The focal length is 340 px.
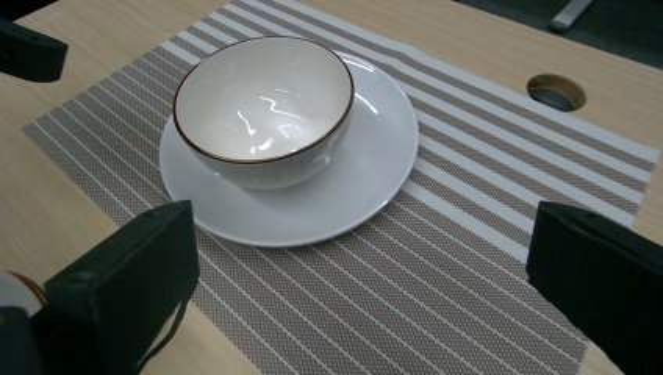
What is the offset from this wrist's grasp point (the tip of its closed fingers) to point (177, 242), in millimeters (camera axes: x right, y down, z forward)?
(-43, 4, -37)

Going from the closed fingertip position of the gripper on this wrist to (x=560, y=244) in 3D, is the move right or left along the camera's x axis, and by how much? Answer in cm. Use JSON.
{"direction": "right", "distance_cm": 4.3}

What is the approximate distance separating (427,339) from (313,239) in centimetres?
9.0

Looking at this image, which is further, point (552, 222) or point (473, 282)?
point (473, 282)

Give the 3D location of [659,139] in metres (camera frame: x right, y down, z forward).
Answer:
(0.264, -0.039, 0.271)

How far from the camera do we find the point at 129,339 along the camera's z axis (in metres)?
0.061

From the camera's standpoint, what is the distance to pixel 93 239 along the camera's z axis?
24.2cm

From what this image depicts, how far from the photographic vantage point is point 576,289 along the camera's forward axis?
0.073m

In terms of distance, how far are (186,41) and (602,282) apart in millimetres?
406

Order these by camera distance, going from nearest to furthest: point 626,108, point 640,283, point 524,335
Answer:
point 640,283, point 524,335, point 626,108

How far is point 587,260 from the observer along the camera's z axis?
0.229 ft

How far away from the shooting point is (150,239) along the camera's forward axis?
0.218ft

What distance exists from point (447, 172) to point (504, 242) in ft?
0.212

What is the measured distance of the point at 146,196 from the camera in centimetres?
26.0

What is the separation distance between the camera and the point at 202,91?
0.229m

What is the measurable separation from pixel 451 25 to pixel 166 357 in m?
0.394

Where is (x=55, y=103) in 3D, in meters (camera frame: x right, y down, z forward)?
(-0.263, -0.081, 0.322)

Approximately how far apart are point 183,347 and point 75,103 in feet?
0.862

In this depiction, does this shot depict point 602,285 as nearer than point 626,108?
Yes

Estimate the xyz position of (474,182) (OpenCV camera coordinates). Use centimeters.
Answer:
(10.9, -0.5, 25.5)

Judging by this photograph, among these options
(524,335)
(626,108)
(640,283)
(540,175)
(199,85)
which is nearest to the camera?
(640,283)

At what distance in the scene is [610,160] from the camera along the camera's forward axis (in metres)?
0.261

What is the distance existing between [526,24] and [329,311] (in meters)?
1.662

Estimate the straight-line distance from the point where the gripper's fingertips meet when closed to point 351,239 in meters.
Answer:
0.124

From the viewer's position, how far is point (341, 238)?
0.235 meters

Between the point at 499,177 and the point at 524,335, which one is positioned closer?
the point at 524,335

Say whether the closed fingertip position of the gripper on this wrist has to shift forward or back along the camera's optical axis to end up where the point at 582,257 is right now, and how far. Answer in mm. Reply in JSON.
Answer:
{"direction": "back", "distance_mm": 42}
